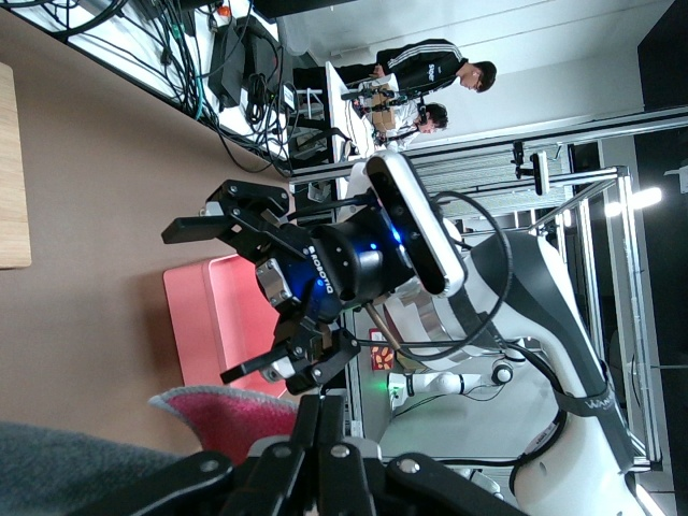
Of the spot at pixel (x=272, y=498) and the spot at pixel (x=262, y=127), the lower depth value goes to the spot at pixel (x=272, y=498).
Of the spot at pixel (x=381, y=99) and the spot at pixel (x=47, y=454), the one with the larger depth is the spot at pixel (x=381, y=99).
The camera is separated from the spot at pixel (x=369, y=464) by 119 mm.
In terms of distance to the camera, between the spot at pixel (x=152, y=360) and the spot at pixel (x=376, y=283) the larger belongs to the spot at pixel (x=152, y=360).
